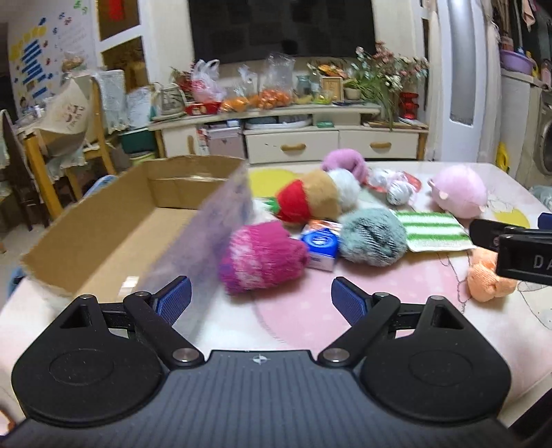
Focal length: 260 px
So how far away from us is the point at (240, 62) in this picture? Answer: 52.6 inches
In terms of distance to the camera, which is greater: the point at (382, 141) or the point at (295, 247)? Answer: The point at (382, 141)
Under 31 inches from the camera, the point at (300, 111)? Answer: No
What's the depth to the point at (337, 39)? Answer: 46.2 inches
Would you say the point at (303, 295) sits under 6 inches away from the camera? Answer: No
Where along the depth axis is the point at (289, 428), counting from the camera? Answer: 1.5 inches
